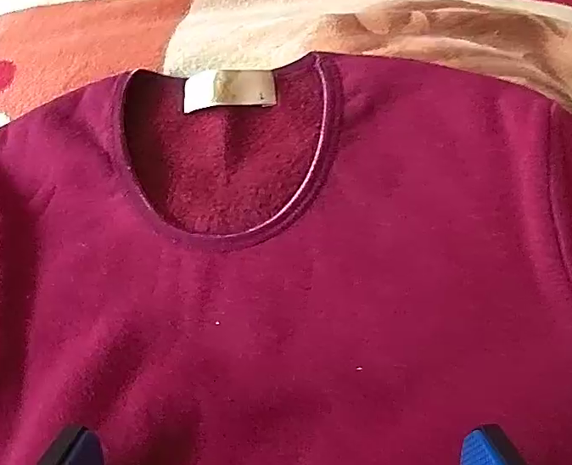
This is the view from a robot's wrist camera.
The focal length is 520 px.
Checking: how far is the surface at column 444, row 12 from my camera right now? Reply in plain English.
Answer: I'd estimate 0.29 meters.
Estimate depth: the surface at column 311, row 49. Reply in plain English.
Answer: 0.27 meters from the camera.
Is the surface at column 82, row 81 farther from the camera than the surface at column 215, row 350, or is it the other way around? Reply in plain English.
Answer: Farther: the surface at column 82, row 81
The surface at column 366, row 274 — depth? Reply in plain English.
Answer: The depth is 0.21 meters.
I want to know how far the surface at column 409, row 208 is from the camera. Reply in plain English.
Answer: The camera is 0.22 meters from the surface at column 409, row 208.
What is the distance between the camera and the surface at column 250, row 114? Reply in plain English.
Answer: Around 0.26 meters.
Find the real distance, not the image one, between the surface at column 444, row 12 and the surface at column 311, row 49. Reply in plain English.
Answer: They're about 0.09 meters apart.
